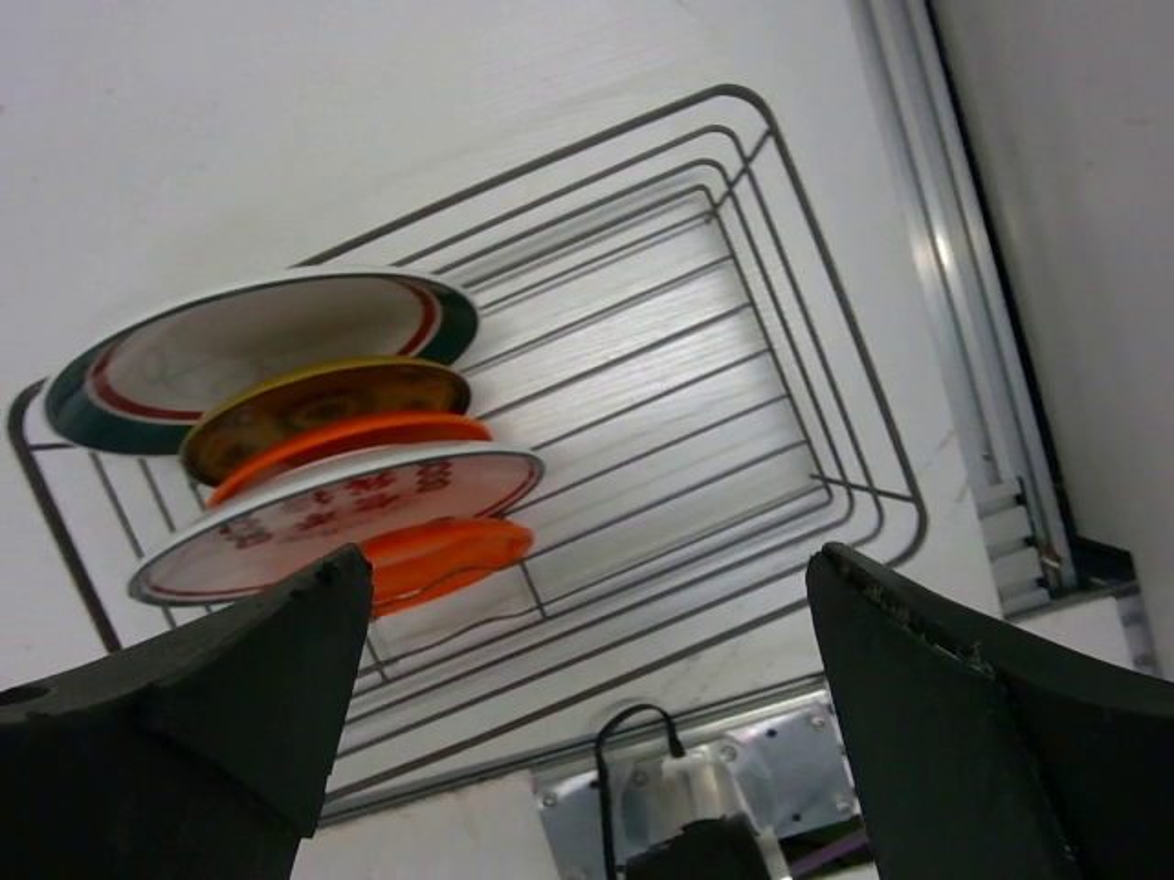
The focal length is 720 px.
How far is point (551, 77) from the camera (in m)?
0.44
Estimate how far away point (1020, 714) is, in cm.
7.5
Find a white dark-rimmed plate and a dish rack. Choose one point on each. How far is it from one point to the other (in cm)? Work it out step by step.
White dark-rimmed plate: at (129, 398), depth ≈ 33.3 cm
Dish rack: at (670, 347), depth ≈ 45.3 cm
Difference in the image plane ≈ 26.7 cm
Depth difference = 45.3 − 33.3 = 12.0 cm
Distance = √(difference in the image plane² + depth difference²) = √(26.7² + 12.0²) = 29.3 cm
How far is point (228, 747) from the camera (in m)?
0.09
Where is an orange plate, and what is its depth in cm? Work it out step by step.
Position in the image: (389, 429)
Edge pixels: (232, 474), (466, 417)
Size in pixels = √((466 − 232)² + (474 − 417)²) = 241 px
True size ≈ 11.3 cm
Distance = focal length × true size ÷ size in pixels = 720 × 11.3 ÷ 241 = 33.8 cm
